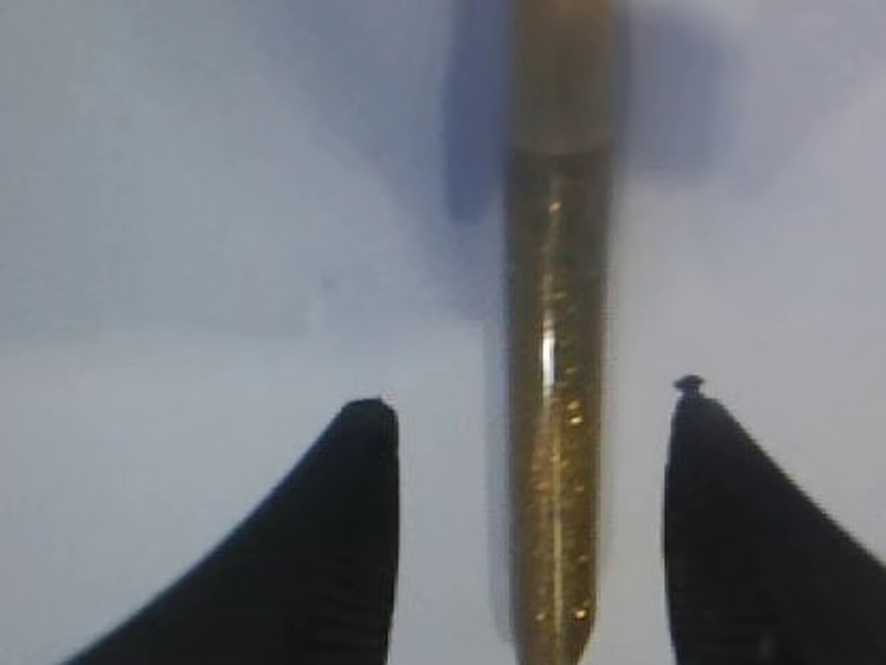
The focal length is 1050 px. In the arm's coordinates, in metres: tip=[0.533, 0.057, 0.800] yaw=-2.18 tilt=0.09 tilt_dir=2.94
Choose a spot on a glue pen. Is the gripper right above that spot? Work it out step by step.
Glue pen: pixel (559, 320)
Where the gripper would land: (528, 356)
Offset right in the picture ≈ 0.005 m
Offset up in the picture ≈ 0.006 m
Picture right, in the arm's axes = (cos(yaw), sin(yaw)) = (cos(-2.18), sin(-2.18)) = (-0.572, -0.820)
Picture up, in the arm's axes = (-sin(yaw), cos(yaw)) = (0.820, -0.572)
Move = offset right × picture right + offset up × picture up = 0.005 × (-0.572, -0.820) + 0.006 × (0.820, -0.572) = (0.002, -0.008) m
Target = tip + move = (0.533, 0.057) + (0.002, -0.008) = (0.535, 0.049) m
Distance to move = √(0.002² + (-0.008)²) = 0.008 m
Lined up (within 0.02 m)? 0.008 < 0.02, so yes
